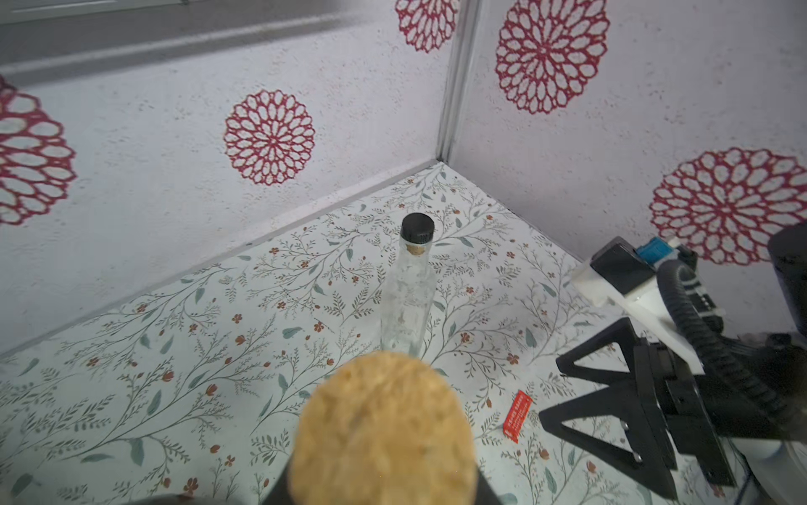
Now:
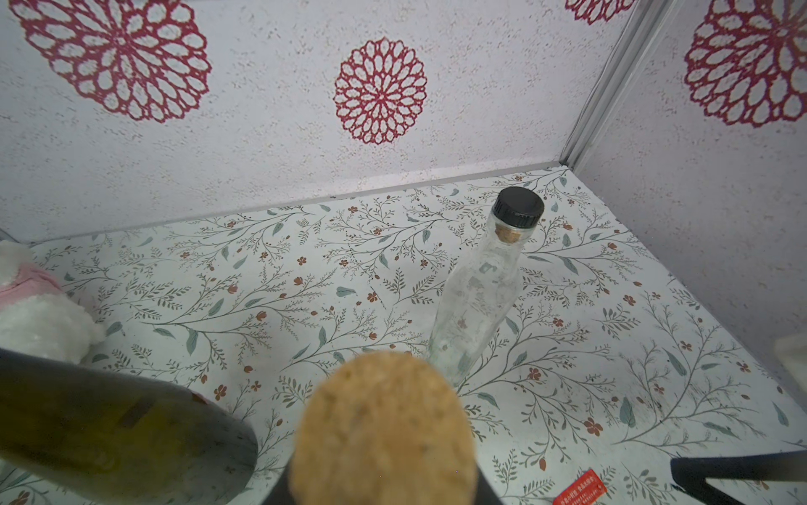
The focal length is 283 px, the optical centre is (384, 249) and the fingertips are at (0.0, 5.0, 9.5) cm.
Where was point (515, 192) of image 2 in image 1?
[412, 220]
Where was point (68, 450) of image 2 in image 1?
out of view
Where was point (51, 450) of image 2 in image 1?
out of view
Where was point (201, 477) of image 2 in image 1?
out of view
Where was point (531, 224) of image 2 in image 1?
[429, 238]
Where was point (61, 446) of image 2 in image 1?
out of view
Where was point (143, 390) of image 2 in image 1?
out of view
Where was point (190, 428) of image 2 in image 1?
out of view
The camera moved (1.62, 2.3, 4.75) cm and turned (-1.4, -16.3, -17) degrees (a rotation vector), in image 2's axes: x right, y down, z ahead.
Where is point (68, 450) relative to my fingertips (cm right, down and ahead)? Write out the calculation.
Match in image 1: out of view, so can't triangulate
Depth ≈ 15.1 cm
Right of the camera ≈ -17.0 cm
Down from the camera ≈ 10.2 cm
From the fingertips = (right, down, depth) - fingertips = (-17.0, 10.2, 15.1) - (0.0, 5.0, 9.5) = (-17.0, 5.2, 5.6) cm
Is that point where the fingertips would close? no
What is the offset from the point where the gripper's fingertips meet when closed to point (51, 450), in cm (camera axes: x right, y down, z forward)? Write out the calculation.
Match in image 1: out of view, so can't triangulate
Depth ≈ 14.7 cm
Right of the camera ≈ -17.4 cm
Down from the camera ≈ 9.9 cm
From the fingertips = (right, down, depth) - fingertips = (-17.4, 9.9, 14.7) - (0.0, 5.0, 9.5) = (-17.4, 4.9, 5.2) cm
Is that point where the fingertips would close? no
